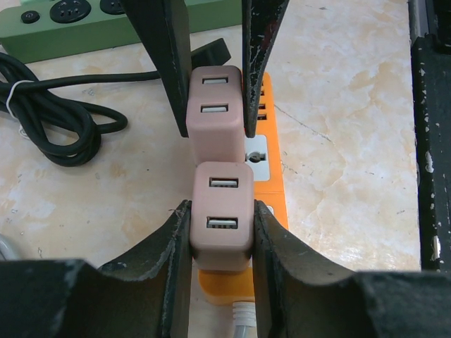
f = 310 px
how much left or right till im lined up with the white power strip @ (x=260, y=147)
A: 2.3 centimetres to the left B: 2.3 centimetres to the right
B
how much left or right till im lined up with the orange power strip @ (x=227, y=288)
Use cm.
0.2 centimetres to the right
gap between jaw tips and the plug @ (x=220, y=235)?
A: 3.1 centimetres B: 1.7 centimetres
A
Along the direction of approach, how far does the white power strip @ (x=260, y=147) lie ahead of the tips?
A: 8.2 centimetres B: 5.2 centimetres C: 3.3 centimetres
B
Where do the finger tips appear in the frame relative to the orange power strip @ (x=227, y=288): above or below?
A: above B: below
A
